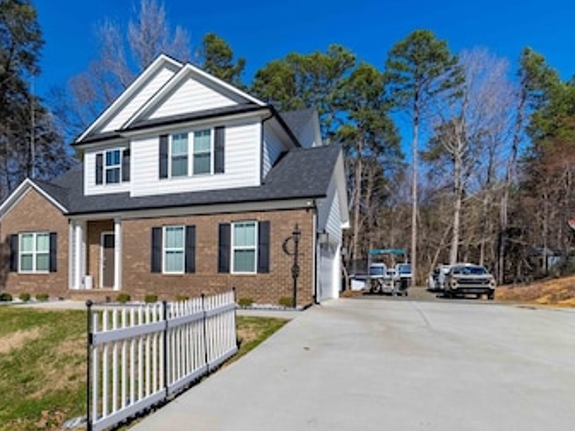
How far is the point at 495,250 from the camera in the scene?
32.8 meters

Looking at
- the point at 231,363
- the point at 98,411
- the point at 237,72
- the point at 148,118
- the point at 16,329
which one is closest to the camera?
the point at 98,411

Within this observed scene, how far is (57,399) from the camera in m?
5.54

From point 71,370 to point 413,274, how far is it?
26.2 meters

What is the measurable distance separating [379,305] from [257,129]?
679cm

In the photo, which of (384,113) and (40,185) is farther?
(384,113)

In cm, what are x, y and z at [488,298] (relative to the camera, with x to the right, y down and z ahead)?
(842, 389, 2065)

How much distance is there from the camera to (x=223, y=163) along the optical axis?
1360 cm

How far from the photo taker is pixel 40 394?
576 cm

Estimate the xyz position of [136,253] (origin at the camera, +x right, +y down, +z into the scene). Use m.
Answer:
(-5.26, 1.28, 13.48)

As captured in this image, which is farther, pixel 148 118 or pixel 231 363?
pixel 148 118

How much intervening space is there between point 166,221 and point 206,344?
336 inches

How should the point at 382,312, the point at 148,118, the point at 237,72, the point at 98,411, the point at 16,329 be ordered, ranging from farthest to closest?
the point at 237,72 > the point at 148,118 > the point at 382,312 > the point at 16,329 > the point at 98,411

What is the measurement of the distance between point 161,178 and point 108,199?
2418mm

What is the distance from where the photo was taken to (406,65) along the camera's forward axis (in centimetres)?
3165

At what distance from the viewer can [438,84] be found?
31.4 metres

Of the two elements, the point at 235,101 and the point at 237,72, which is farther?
the point at 237,72

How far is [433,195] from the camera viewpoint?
3403 centimetres

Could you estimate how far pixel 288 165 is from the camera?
1431 centimetres

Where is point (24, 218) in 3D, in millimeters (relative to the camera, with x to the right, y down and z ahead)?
(-10430, -15, 14809)

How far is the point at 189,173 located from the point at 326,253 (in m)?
5.59

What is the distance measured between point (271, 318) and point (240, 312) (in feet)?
5.37

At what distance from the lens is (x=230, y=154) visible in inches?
535
